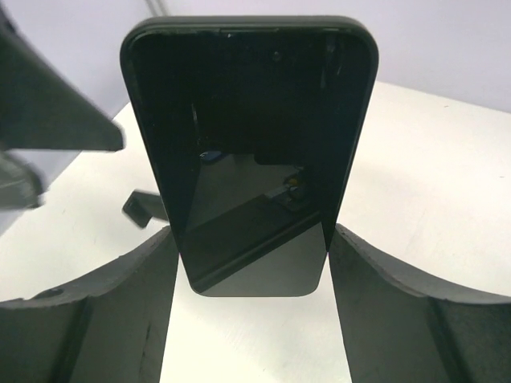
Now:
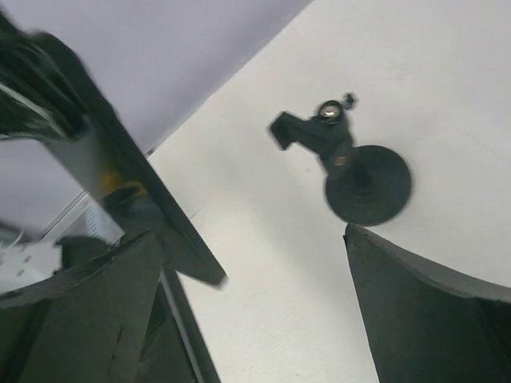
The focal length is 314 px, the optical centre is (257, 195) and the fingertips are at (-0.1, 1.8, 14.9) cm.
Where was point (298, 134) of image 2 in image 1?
[154, 209]
